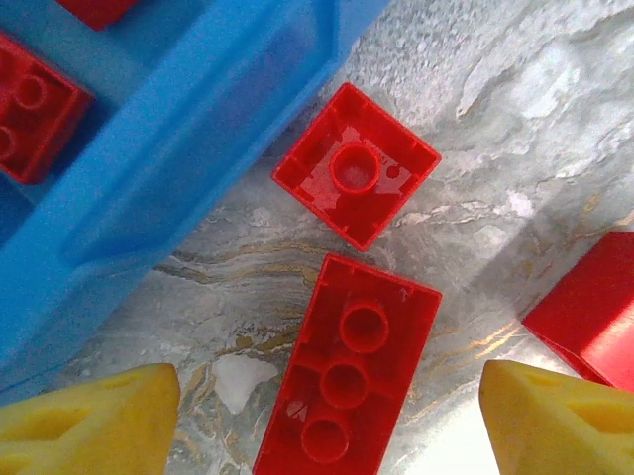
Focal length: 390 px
How much is the distance from the point at (35, 38) to the point at (38, 440)?
a) 266 millimeters
b) 128 millimeters
c) 30 millimeters
d) 62 millimeters
-> b
Estimate the distance from the camera to the point at (38, 440).
a) 34 millimeters
b) 107 millimeters
c) 19 millimeters
d) 60 millimeters
-> d
Distance from camera: which is greater, the point at (556, 237) or the point at (123, 455)?
a) the point at (123, 455)
b) the point at (556, 237)
-> b
Camera-wise, the point at (55, 174) or the point at (44, 316), which is closer?
a) the point at (55, 174)
b) the point at (44, 316)
-> b
I'd like to know which is nearer the camera: the point at (30, 270) or the point at (35, 38).
a) the point at (35, 38)
b) the point at (30, 270)
-> b
how far is it the point at (44, 316) to the point at (123, 455)
a) 105 millimeters
b) 31 millimeters
c) 17 millimeters
d) 57 millimeters
-> b
Taking depth into account, what's the distance between the point at (55, 174) and the point at (556, 237)?
a) 159 millimeters
b) 230 millimeters
-> a
